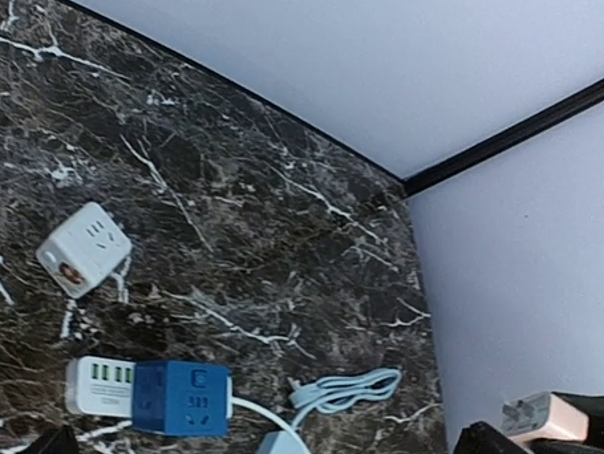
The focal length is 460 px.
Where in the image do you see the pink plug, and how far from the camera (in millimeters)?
(554,416), 234 millimeters

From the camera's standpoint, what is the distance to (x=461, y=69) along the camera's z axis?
0.727 m

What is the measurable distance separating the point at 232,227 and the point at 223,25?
0.945 feet

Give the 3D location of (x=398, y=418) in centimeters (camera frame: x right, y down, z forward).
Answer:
(15.7, 30.3, 67.0)

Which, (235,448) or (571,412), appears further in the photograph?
(235,448)

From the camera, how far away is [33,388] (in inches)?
12.39

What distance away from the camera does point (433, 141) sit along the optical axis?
917 mm

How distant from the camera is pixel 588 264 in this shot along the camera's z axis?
73.1 centimetres

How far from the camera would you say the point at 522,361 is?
774 millimetres

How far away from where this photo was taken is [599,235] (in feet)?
2.389

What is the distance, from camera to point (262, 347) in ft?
1.711

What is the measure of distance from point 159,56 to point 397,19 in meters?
0.348

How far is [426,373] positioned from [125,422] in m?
0.571

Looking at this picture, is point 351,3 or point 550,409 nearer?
point 550,409

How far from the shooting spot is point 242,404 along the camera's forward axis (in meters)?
0.452

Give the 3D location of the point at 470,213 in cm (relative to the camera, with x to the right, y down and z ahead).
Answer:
(36.5, -2.9, 94.1)

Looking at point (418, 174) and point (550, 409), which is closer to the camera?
point (550, 409)

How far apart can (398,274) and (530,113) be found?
0.437m
